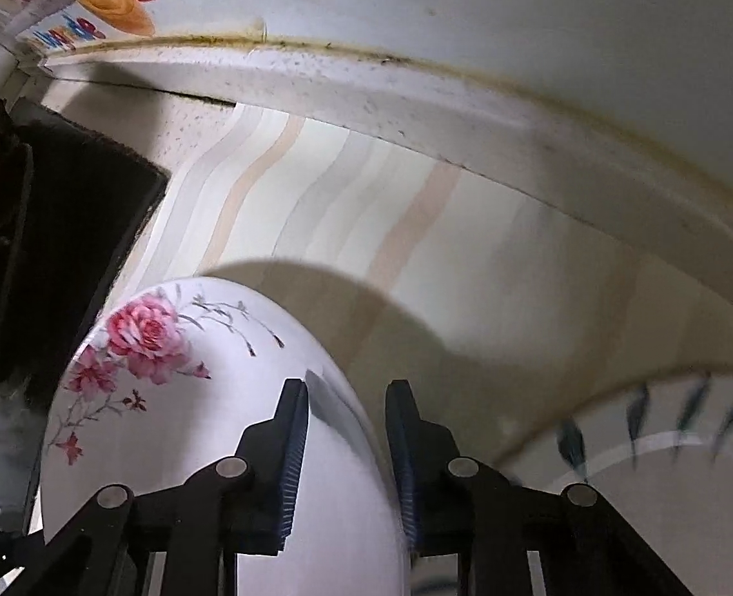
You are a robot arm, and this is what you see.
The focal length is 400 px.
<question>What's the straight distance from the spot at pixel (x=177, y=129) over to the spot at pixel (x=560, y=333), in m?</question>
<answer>0.263 m</answer>
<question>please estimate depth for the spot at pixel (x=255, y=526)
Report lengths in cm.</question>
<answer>6.3 cm</answer>
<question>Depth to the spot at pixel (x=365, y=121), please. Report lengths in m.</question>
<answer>0.167 m</answer>
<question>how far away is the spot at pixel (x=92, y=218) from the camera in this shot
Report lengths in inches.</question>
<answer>9.7 in</answer>
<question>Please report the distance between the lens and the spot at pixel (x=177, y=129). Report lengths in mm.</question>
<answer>239 mm</answer>
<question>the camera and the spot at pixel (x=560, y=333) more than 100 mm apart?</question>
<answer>Yes</answer>
